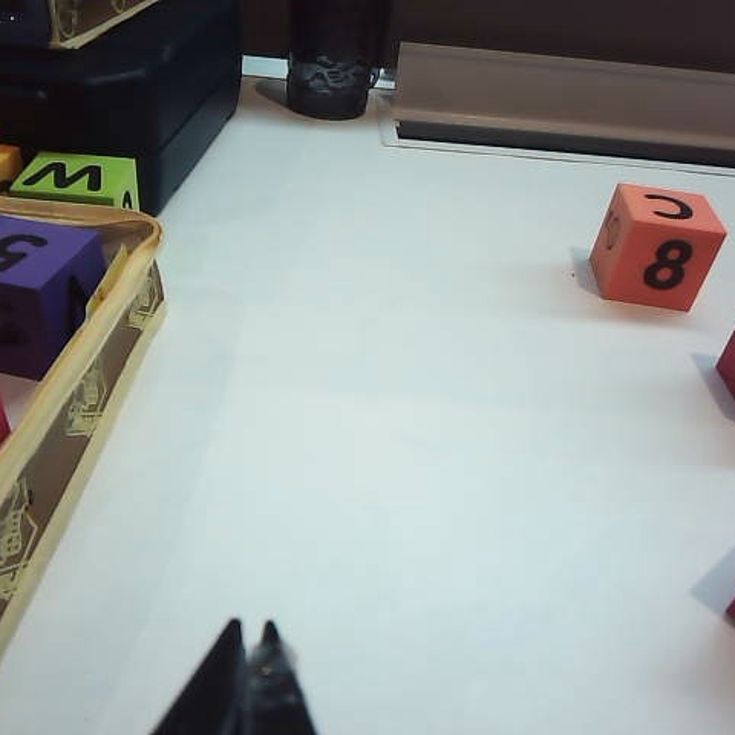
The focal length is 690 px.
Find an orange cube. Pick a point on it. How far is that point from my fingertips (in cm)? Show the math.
Where the fingertips would meet: pixel (249, 647), depth ≈ 9.5 cm
Orange cube: pixel (660, 238), depth ≈ 37.9 cm
Ahead = object depth - fingertip depth = 37.9 - 9.5 = 28.4 cm
Right of the fingertips ≈ 19.5 cm
Down from the fingertips ≈ -10.9 cm
Distance = √(ahead² + right² + down²) = √(28.4² + 19.5² + (-10.9)²) = 36.1 cm
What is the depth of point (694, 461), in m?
0.304
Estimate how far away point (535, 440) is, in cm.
30.6
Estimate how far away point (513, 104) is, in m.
0.651
